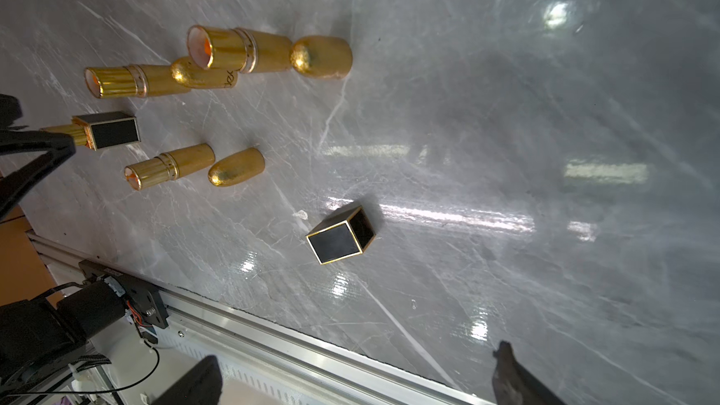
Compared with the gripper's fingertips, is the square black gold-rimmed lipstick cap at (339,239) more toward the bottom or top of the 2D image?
top
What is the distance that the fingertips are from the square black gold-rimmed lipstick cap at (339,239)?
9.0 cm
